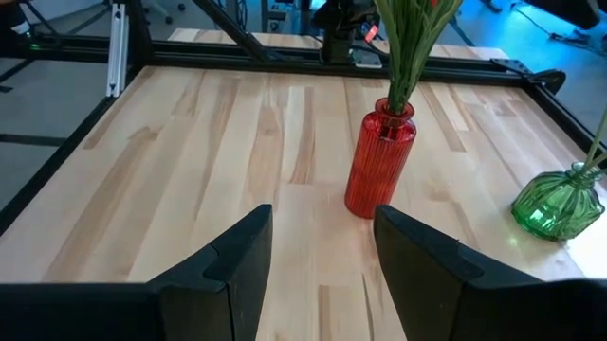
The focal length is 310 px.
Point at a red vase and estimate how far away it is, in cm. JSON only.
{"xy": [386, 136], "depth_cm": 27.7}
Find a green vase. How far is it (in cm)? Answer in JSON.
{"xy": [557, 207], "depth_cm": 31.0}
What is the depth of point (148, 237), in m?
0.31
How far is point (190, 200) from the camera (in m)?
0.35
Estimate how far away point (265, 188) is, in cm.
36.9
